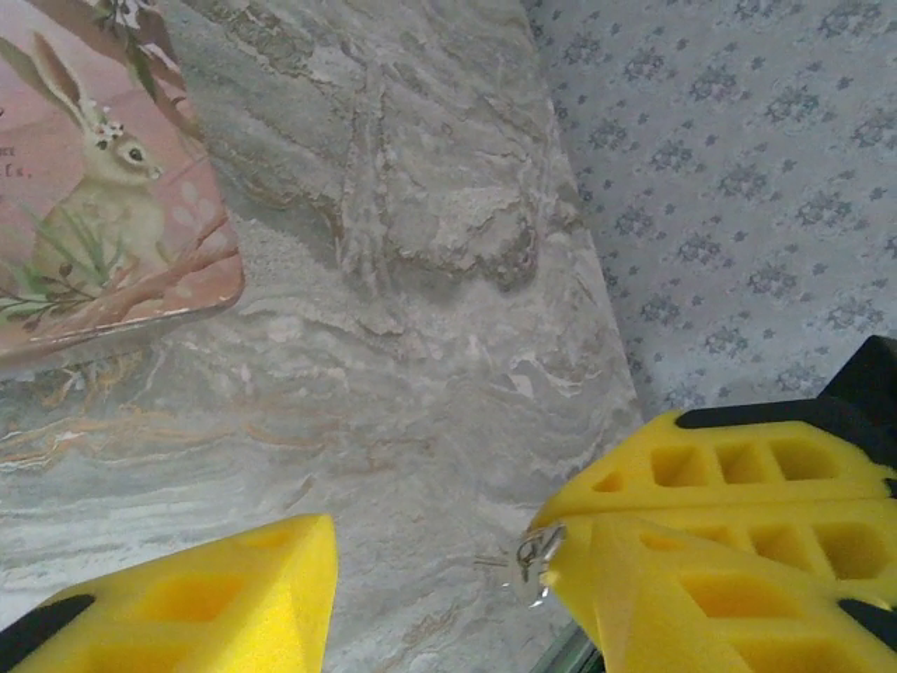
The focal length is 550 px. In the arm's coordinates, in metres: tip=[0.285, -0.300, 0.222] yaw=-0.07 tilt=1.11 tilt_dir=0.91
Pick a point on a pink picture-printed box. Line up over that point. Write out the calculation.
Pink picture-printed box: at (119, 251)
Spot straight below the gripper: (83, 554)
Error right in the image ≈ -0.035 m, after correcting for the viewing angle (in raw pixels, the point is right of the landing spot)
Error up in the image ≈ 0.091 m
Image right, in the arm's axes = (cos(yaw), sin(yaw)) = (cos(-0.07), sin(-0.07)) = (0.998, -0.070)
Image up, in the arm's axes = (-sin(yaw), cos(yaw)) = (0.070, 0.998)
Move = error right × image right + error up × image up = -0.035 × (0.998, -0.070) + 0.091 × (0.070, 0.998) = (-0.029, 0.093) m
Goal = tip + move = (0.285, -0.300) + (-0.029, 0.093) = (0.256, -0.207) m
Distance to move = √((-0.029)² + 0.093²) = 0.097 m
Lined up before moving (within 0.02 m)? 0.097 ≥ 0.02, so no
